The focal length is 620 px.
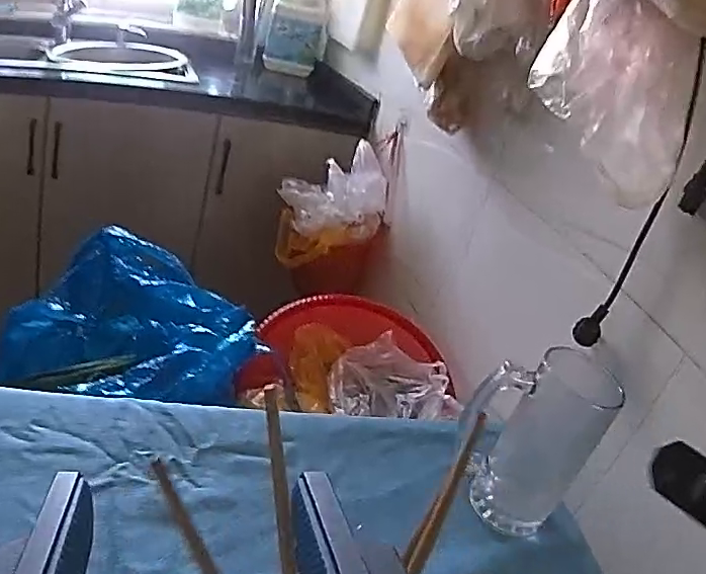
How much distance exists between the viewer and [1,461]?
39.2cm

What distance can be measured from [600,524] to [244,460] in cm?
45.6

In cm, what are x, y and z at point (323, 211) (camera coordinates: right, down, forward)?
(-5.6, -14.7, 120.6)

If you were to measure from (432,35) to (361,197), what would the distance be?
13.73 inches

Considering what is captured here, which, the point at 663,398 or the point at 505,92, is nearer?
the point at 663,398

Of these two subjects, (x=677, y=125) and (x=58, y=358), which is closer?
(x=677, y=125)

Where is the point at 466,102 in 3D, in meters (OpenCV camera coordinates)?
(0.199, -0.302, 0.996)

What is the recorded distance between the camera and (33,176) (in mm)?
1203

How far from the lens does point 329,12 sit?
63.00 inches

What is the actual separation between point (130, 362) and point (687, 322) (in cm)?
65.3

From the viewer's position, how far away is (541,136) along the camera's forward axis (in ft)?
2.811

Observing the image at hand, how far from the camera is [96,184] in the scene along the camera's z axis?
126.3 cm

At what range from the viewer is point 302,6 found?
5.269ft

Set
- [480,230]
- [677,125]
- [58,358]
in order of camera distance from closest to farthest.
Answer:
[677,125]
[58,358]
[480,230]

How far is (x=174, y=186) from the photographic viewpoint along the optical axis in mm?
1326

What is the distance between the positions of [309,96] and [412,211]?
459 millimetres

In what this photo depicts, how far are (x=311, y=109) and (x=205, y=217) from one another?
34.4 cm

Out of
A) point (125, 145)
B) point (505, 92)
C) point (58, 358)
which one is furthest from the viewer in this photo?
point (125, 145)

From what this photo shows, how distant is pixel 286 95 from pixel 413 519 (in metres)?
1.136

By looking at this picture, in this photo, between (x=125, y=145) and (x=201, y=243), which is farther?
(x=201, y=243)

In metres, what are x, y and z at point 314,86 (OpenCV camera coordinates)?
(-0.087, -0.535, 1.611)

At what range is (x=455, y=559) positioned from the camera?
467mm

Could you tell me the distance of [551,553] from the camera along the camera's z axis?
1.657 feet
